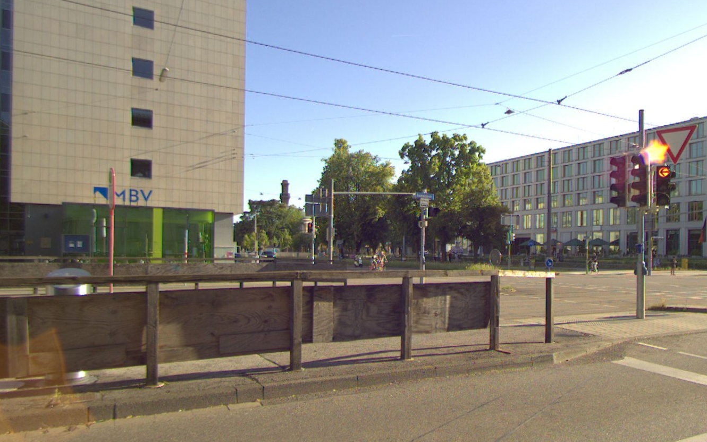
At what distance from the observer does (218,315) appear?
18.0 feet

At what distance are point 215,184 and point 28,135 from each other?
37.2 feet

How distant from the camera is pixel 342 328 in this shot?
6121 millimetres

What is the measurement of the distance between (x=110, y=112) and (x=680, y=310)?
35.9 metres

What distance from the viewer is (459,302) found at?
6.85 m

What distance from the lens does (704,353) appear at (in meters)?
6.99

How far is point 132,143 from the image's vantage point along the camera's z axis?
37.4 m

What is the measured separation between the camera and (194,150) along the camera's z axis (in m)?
39.0

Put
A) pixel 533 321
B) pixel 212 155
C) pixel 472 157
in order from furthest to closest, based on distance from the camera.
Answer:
pixel 472 157
pixel 212 155
pixel 533 321

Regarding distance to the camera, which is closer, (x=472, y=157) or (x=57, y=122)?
(x=57, y=122)

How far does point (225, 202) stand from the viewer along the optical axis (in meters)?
39.8

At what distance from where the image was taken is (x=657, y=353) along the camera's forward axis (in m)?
7.06

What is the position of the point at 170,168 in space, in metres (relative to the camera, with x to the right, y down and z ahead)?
(-12.66, -3.51, 38.30)

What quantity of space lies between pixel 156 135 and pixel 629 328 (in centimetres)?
3520

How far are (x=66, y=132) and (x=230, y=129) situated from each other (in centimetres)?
1033

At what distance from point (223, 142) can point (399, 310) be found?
3559 centimetres

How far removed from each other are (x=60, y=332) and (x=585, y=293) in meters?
15.9

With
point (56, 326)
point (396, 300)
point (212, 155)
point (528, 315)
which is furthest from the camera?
point (212, 155)

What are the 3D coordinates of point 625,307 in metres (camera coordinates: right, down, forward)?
(6.83, 2.08, 12.49)

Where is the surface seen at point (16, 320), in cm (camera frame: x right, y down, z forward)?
(-288, 83, 478)

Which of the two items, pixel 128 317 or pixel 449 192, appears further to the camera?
pixel 449 192

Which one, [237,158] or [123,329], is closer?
[123,329]

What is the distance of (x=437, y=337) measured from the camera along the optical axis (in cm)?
795
